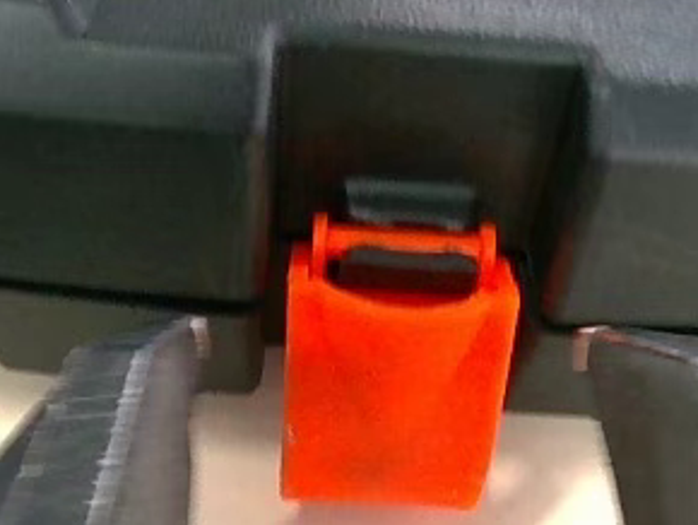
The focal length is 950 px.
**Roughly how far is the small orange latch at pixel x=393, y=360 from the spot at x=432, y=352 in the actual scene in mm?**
5 millimetres

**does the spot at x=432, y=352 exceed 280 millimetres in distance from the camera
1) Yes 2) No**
2

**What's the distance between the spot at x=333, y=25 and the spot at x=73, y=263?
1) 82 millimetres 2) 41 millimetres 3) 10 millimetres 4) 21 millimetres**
2

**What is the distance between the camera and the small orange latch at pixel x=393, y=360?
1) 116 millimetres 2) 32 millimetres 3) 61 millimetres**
1

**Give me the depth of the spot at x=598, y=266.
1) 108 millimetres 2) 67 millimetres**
1

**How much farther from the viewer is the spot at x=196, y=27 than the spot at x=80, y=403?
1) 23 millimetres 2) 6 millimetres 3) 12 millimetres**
1

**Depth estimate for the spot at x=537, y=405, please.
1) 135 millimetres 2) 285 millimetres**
1

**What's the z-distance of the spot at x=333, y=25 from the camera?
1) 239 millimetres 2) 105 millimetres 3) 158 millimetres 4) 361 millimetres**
2

